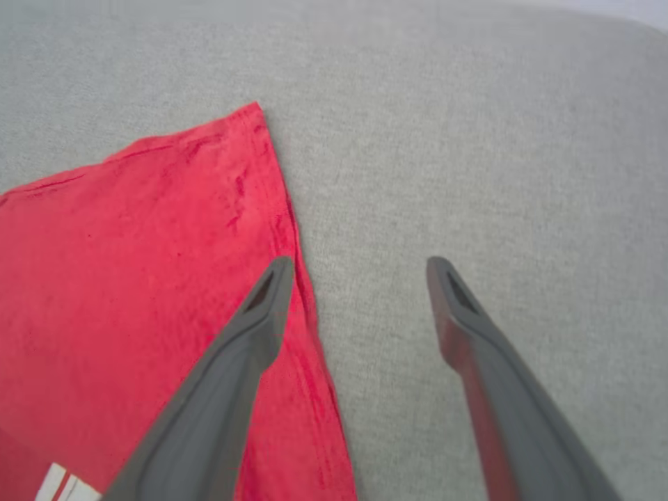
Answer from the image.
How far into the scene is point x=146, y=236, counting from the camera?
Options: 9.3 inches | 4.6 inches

9.3 inches

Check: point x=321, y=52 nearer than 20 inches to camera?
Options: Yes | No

Yes

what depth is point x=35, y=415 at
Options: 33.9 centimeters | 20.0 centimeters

20.0 centimeters

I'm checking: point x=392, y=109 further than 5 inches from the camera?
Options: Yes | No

Yes

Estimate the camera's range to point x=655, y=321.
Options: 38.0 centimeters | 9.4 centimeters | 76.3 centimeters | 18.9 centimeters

18.9 centimeters

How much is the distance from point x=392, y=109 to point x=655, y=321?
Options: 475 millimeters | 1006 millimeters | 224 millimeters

224 millimeters

